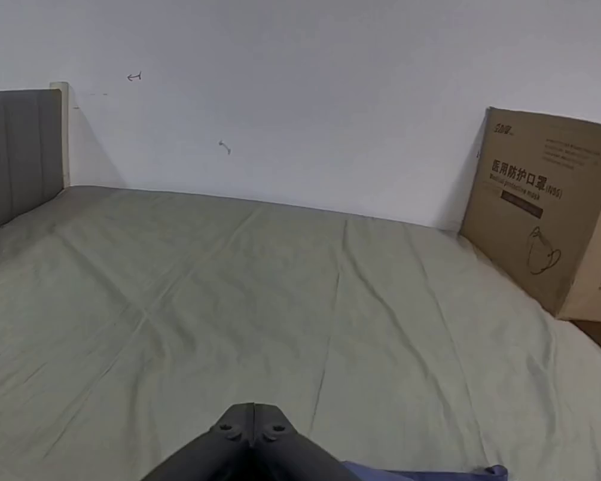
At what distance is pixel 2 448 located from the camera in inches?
7.68

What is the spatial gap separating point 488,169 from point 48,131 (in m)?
1.481

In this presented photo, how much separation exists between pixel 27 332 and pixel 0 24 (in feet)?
4.233

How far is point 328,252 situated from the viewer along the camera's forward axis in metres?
0.802

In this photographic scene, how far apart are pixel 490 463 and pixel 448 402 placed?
105mm

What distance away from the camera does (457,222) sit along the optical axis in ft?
4.105

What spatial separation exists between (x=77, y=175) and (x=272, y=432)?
4.182 ft

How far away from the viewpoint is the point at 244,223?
89.1cm

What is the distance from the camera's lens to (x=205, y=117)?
1029mm

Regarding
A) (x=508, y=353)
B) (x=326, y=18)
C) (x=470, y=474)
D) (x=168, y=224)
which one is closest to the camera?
(x=470, y=474)

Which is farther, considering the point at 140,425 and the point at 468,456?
the point at 468,456

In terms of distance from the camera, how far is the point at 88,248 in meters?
0.608

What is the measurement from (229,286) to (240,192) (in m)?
0.613

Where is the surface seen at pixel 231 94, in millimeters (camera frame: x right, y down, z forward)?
(-208, -469, 1011)

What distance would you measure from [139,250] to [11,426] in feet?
1.489

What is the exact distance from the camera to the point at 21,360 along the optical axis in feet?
1.001

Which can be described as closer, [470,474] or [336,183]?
[470,474]

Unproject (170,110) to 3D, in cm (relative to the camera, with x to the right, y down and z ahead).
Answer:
(-41.4, -43.1, 100.7)

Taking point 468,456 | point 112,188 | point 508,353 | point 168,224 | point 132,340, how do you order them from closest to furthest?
point 468,456
point 132,340
point 508,353
point 168,224
point 112,188

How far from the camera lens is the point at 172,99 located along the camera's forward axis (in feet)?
3.260

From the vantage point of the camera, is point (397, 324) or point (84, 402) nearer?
point (84, 402)

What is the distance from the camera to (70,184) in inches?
40.78

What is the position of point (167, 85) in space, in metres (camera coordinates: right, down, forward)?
(-0.417, -0.510, 0.974)
